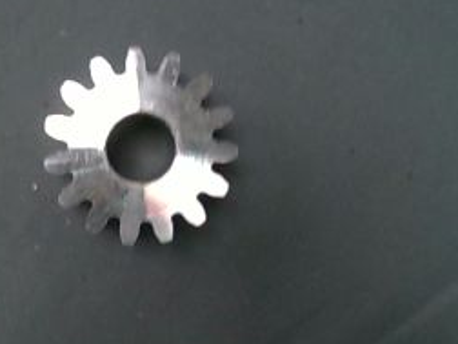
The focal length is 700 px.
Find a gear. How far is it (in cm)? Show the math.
Pixel: (137, 91)
Endpoints: (66, 146), (235, 146)
Apparent size = 235 - 66 = 169 px
True size ~ 3.6 cm
Distance = focal length * true size / apparent size = 700 * 3.6 / 169 = 14.9 cm
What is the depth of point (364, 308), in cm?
18.2
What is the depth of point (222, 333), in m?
0.181
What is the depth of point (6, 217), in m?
0.174
